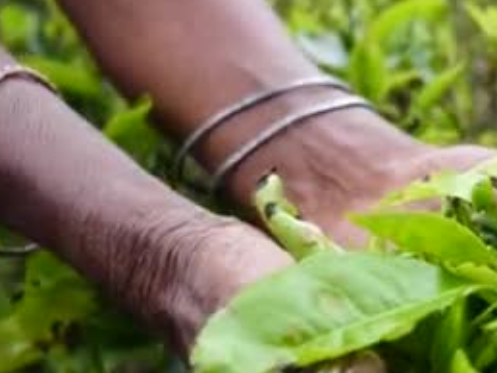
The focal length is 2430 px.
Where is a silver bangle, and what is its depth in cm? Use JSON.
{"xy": [243, 108], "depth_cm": 84.5}
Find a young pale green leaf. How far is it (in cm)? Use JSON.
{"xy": [309, 325], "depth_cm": 62.2}
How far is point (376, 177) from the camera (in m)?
0.81
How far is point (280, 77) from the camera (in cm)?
84.2
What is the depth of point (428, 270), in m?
0.64
